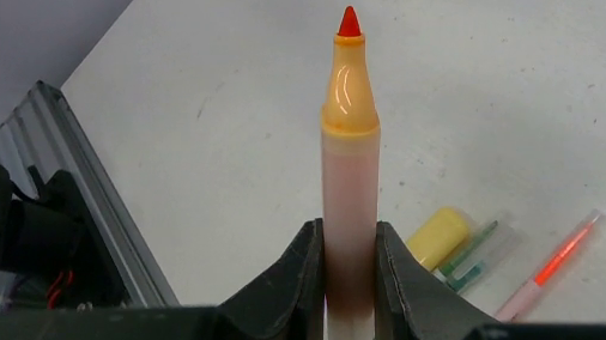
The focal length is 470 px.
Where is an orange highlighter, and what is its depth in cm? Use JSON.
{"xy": [350, 126], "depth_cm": 10.3}
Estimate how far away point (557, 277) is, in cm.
25.5
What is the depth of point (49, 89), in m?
0.627
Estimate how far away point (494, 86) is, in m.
0.319
